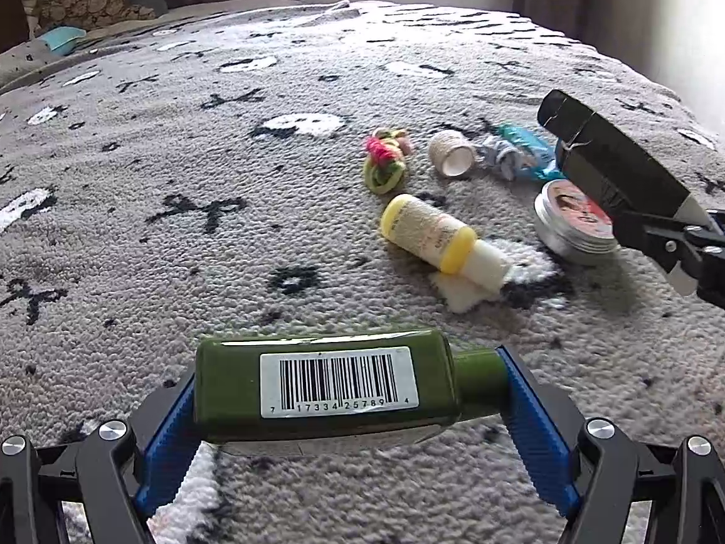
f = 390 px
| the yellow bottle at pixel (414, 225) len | 0.082 m |
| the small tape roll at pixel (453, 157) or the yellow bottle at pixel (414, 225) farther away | The small tape roll |
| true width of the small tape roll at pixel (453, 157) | 0.035 m |
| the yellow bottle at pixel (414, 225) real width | 0.030 m |
